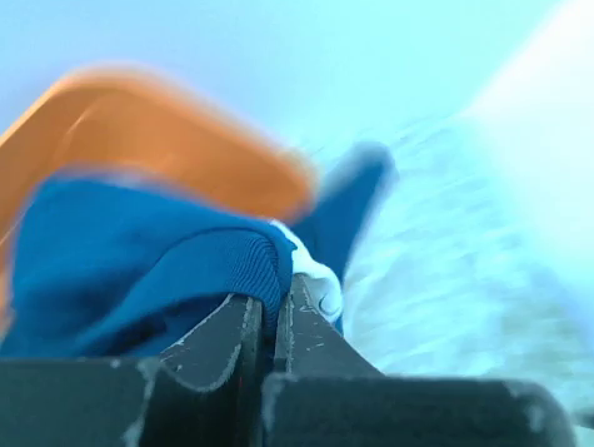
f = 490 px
Camera distance of pixel column 443, row 69? I need it in cm.
I'd say 70.1 cm.
distance from camera to pixel column 392, row 65? I need it in cm.
63.7 cm, roughly.
Of pixel column 529, row 66 and pixel column 427, row 359, which is a longer way from the camera?
That would be pixel column 529, row 66.
How far do you reckon pixel column 74, row 69 is from pixel column 392, row 65? I need it in cm.
Roughly 38.8 cm.
Pixel column 74, row 69 and pixel column 109, row 167: which of them is farther from the lens?
Pixel column 109, row 167 is further.
How far away from the viewer does pixel column 183, row 122 sit? I need it in cm.
Roughly 47.8 cm.
